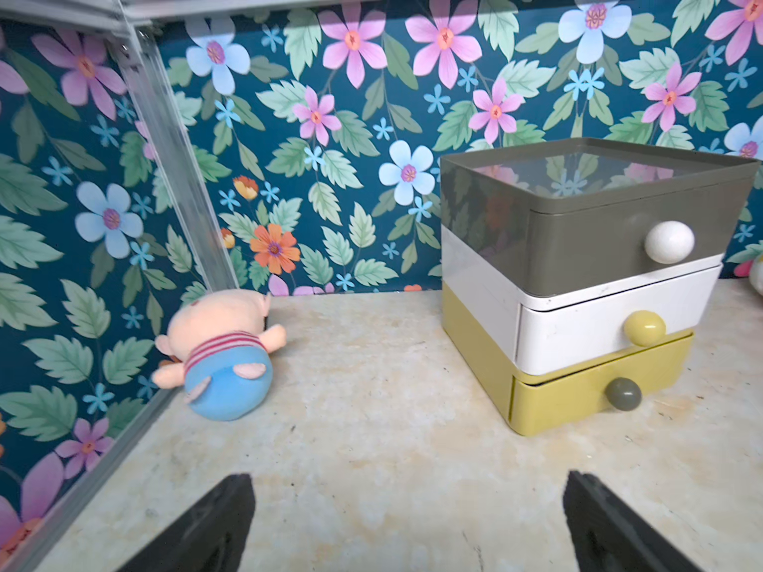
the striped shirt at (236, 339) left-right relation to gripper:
Left
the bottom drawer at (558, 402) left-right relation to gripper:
Right
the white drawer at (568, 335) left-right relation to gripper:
Right
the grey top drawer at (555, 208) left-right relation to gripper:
Right
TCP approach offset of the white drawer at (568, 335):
16.8 cm
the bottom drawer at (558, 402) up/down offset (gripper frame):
13.1 cm down
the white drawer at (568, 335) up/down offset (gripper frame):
5.8 cm down
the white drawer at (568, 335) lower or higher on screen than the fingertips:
Higher
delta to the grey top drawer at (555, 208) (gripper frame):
9.5 cm to the right, 3.8 cm up, 16.5 cm forward
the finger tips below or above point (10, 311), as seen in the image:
Below
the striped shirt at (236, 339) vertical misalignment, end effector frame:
11.0 cm down
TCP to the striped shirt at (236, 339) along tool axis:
24.2 cm
